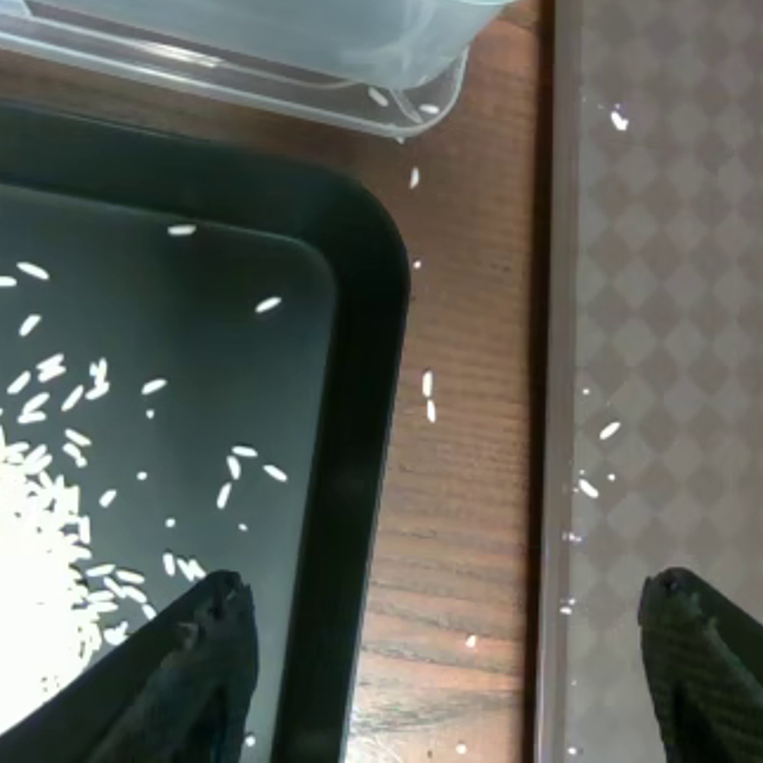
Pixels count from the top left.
Centering the tool tip on the black tray at (x=282, y=376) calls for a sideways translation of 4.2 cm to the left.
The black tray at (x=282, y=376) lies ahead of the gripper tips, along the gripper axis, by 10.9 cm.
